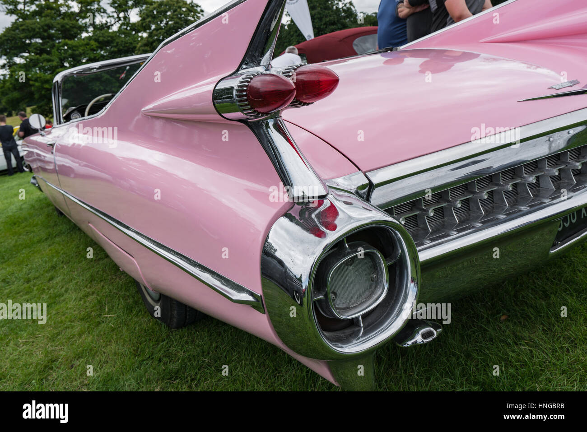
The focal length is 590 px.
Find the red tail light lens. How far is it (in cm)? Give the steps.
Pixel: (270, 93)
Edge pixels: (246, 95), (295, 89)
Apparent size = sqrt((295 - 246)^2 + (95 - 89)^2) = 49 px
Physical size ≈ 9.4 cm
Distance from the camera = focal length * physical size / apparent size = 590 * 9.4 / 49 = 113.2 cm
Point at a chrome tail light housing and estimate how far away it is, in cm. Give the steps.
Pixel: (338, 276)
Edge pixels: (327, 359), (349, 193)
Apparent size = sqrt((349 - 327)^2 + (359 - 193)^2) = 167 px
Physical size ≈ 33.5 cm
Distance from the camera = focal length * physical size / apparent size = 590 * 33.5 / 167 = 118.4 cm
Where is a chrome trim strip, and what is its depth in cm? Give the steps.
Pixel: (181, 260)
Edge pixels: (43, 179), (263, 309)
Apparent size = sqrt((263 - 43)^2 + (309 - 179)^2) = 256 px
Physical size ≈ 58.6 cm
Distance from the camera = focal length * physical size / apparent size = 590 * 58.6 / 256 = 135.1 cm
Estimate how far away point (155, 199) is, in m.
1.476
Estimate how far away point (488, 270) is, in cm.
151.4
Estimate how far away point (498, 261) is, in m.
1.514
